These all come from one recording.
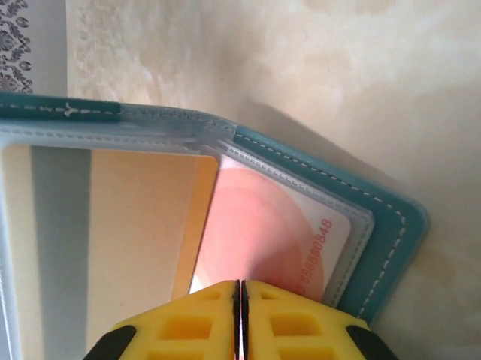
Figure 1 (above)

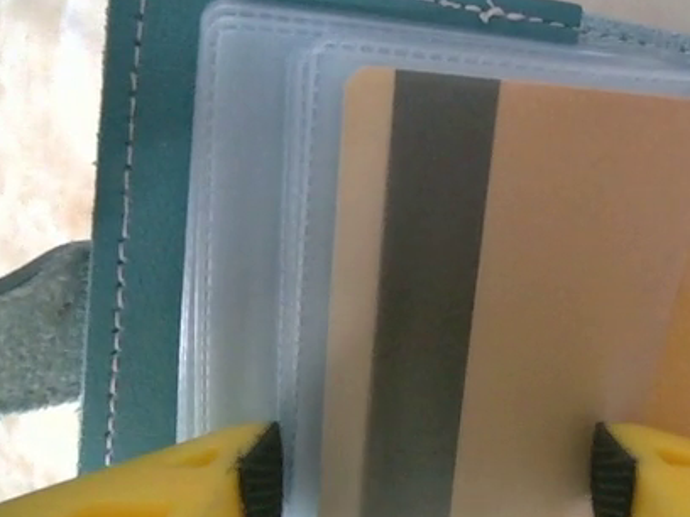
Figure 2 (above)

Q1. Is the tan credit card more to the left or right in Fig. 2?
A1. right

